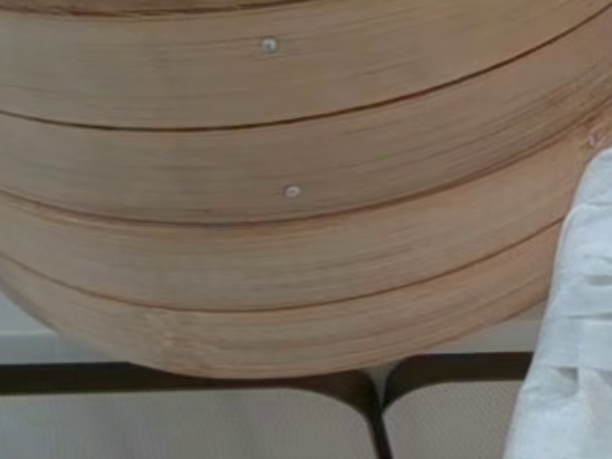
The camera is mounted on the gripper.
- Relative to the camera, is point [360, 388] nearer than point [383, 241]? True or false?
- False.
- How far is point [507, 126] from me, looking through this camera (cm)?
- 27.5 cm.
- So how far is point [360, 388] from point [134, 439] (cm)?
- Around 8.8 cm.
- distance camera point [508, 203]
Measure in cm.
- Roughly 29.4 cm.
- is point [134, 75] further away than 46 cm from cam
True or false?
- False.
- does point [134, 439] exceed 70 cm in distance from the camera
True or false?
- False.
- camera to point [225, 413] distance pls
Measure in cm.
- Depth: 37.2 cm.
